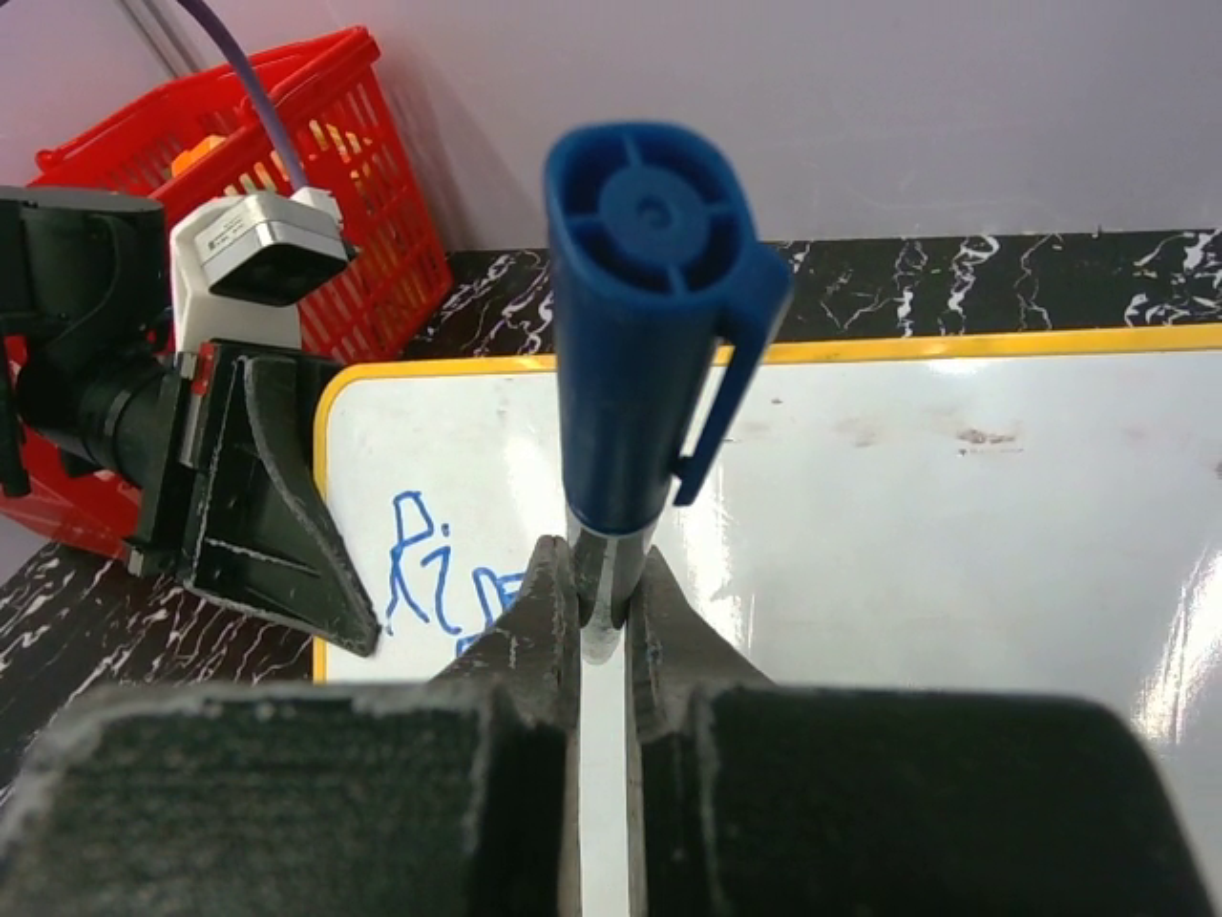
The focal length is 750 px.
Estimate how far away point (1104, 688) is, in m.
0.176
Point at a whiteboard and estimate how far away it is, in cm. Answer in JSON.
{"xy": [913, 516], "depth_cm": 19.9}
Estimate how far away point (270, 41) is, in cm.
70.6
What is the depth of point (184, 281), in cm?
27.9
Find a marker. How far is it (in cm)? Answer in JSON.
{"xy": [663, 276], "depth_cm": 4.9}
